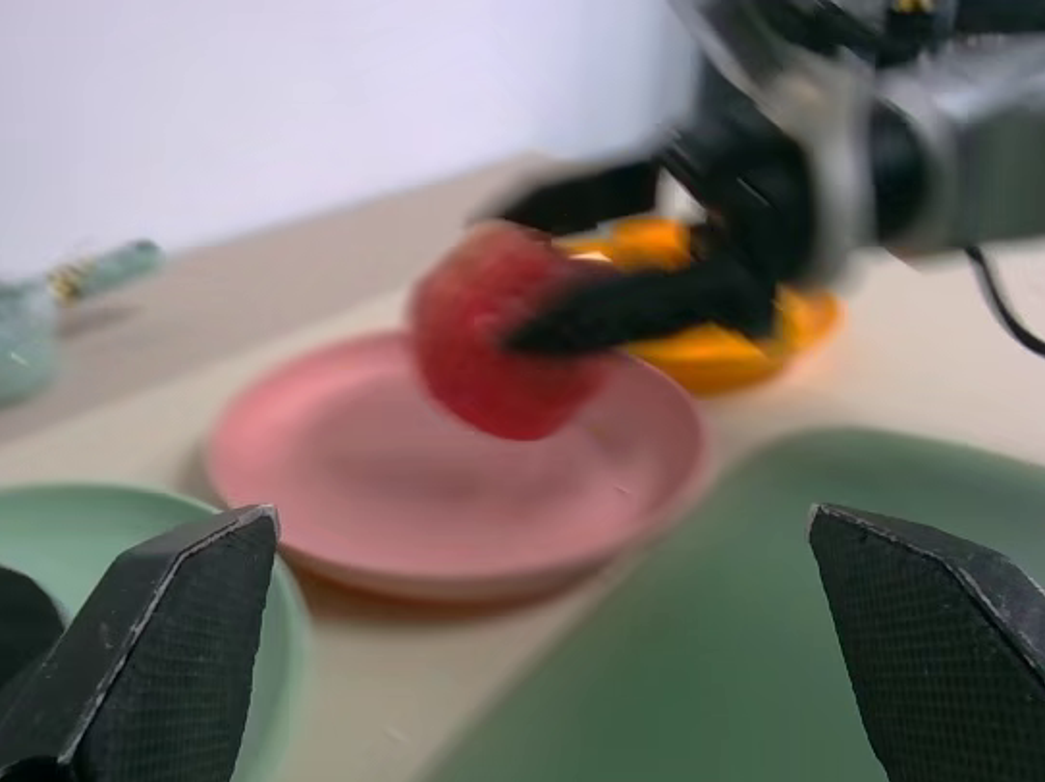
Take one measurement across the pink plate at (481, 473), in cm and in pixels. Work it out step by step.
Real span: about 18.1 cm
Edge pixels: (208, 445), (691, 495)
Span in the image = sqrt((691 - 208)^2 + (495 - 445)^2) = 486 px
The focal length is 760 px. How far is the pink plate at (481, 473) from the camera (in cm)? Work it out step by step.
Depth = focal length * real span / span in the image = 760 * 18.1 / 486 = 28.3 cm
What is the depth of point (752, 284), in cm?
22.5
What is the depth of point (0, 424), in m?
0.34
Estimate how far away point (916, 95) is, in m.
0.23
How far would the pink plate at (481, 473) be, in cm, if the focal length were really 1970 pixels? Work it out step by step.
Depth = focal length * real span / span in the image = 1970 * 18.1 / 486 = 73.4 cm
